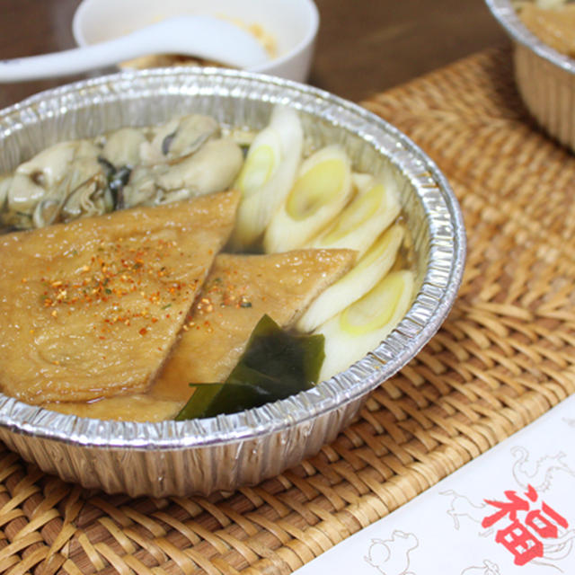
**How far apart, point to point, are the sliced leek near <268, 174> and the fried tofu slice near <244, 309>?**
0.07 m

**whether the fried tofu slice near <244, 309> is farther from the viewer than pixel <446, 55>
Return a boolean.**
False

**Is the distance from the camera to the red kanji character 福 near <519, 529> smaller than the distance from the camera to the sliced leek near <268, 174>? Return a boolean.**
True

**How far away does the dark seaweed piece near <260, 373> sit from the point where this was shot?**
0.33 m

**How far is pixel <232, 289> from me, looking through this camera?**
0.35 m

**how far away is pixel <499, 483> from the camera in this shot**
0.34 m

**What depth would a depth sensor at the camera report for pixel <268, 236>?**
0.39 m

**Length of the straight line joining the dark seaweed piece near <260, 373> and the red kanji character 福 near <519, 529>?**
0.09 m

